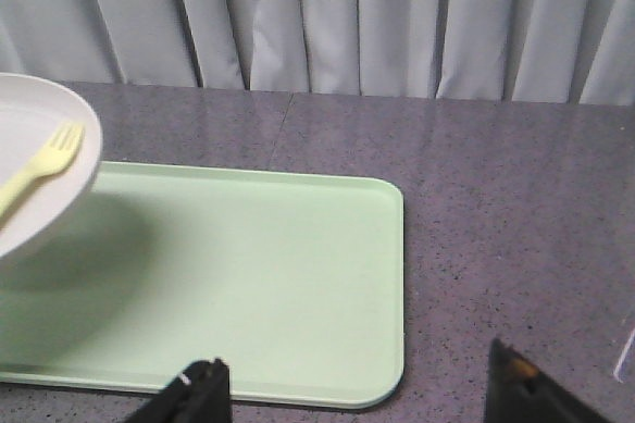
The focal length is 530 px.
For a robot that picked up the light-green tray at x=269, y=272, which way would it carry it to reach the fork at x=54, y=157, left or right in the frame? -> Left
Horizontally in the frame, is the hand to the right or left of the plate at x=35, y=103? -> Right
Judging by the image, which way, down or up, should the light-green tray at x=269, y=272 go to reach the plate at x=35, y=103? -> Up
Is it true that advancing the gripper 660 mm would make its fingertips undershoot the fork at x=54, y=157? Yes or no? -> No
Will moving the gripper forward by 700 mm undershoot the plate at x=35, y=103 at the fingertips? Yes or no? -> No
